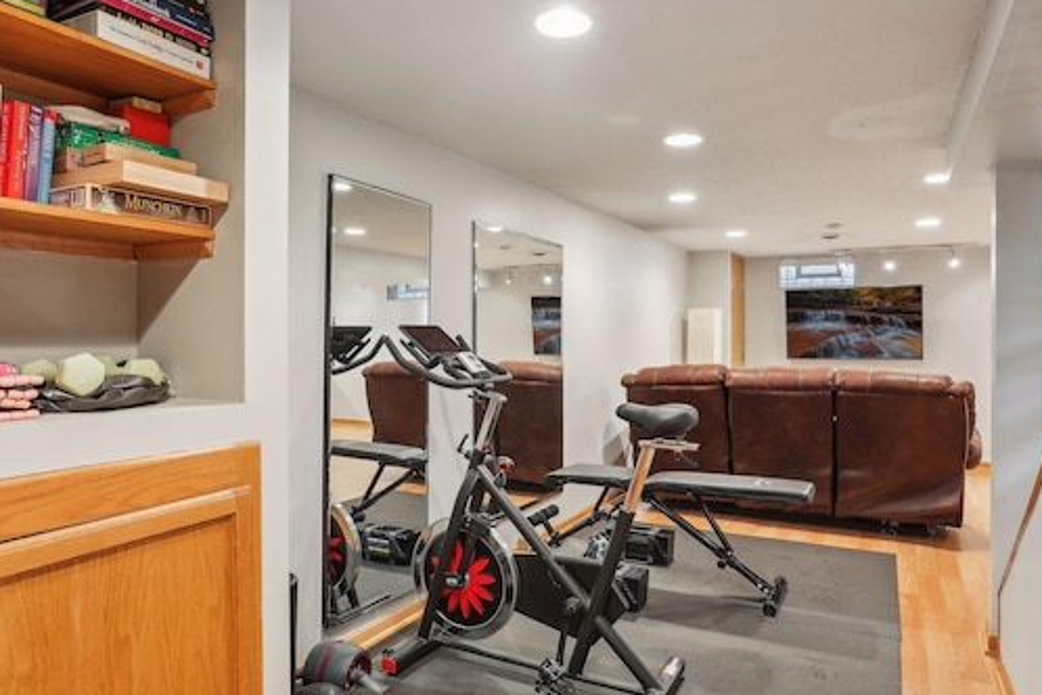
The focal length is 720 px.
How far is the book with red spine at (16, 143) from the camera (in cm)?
146.8
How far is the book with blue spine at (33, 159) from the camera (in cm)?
150.0
